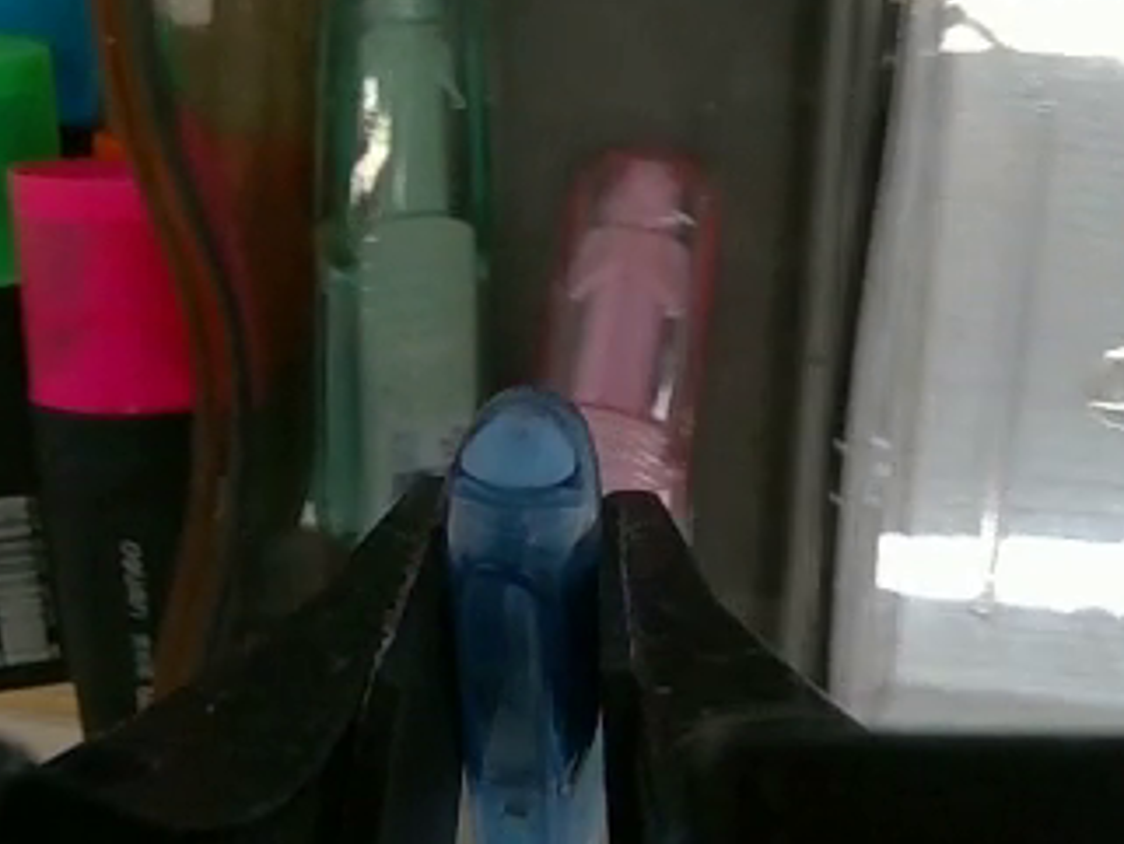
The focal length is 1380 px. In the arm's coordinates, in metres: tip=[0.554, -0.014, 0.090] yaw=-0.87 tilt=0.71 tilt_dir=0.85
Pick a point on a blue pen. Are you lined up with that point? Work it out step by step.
Blue pen: at (526, 474)
Going straight down, the gripper lands at: (540, 517)
Error right in the picture ≈ 0.003 m
Error up in the picture ≈ 0.009 m
Picture right, in the arm's axes = (cos(yaw), sin(yaw)) = (cos(-0.87), sin(-0.87)) = (0.645, -0.764)
Picture up, in the arm's axes = (-sin(yaw), cos(yaw)) = (0.764, 0.645)
Move = error right × picture right + error up × picture up = 0.003 × (0.645, -0.764) + 0.009 × (0.764, 0.645) = (0.009, 0.004) m
Target = tip + move = (0.554, -0.014) + (0.009, 0.004) = (0.563, -0.010) m
Length of the move = √(0.009² + 0.004²) = 0.010 m
Lined up (within 0.02 m)? 0.010 < 0.02, so yes
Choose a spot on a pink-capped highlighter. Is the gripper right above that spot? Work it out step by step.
Pink-capped highlighter: at (642, 218)
Going straight down, the gripper lands at: (540, 517)
Error right in the picture ≈ 0.005 m
Error up in the picture ≈ 0.027 m
Picture right, in the arm's axes = (cos(yaw), sin(yaw)) = (cos(-0.87), sin(-0.87)) = (0.645, -0.764)
Picture up, in the arm's axes = (-sin(yaw), cos(yaw)) = (0.764, 0.645)
Move = error right × picture right + error up × picture up = 0.005 × (0.645, -0.764) + 0.027 × (0.764, 0.645) = (0.024, 0.014) m
Target = tip + move = (0.554, -0.014) + (0.024, 0.014) = (0.578, 0.000) m
Length of the move = √(0.024² + 0.014²) = 0.028 m
Lined up (within 0.02 m)? 0.028 ≥ 0.02, so no
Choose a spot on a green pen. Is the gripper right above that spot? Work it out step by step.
Green pen: at (400, 43)
Going straight down, the gripper lands at: (540, 517)
Error right in the picture ≈ -0.027 m
Error up in the picture ≈ 0.052 m
Picture right, in the arm's axes = (cos(yaw), sin(yaw)) = (cos(-0.87), sin(-0.87)) = (0.645, -0.764)
Picture up, in the arm's axes = (-sin(yaw), cos(yaw)) = (0.764, 0.645)
Move = error right × picture right + error up × picture up = -0.027 × (0.645, -0.764) + 0.052 × (0.764, 0.645) = (0.022, 0.054) m
Target = tip + move = (0.554, -0.014) + (0.022, 0.054) = (0.576, 0.040) m
Length of the move = √(0.022² + 0.054²) = 0.058 m
Lined up (within 0.02 m)? 0.058 ≥ 0.02, so no
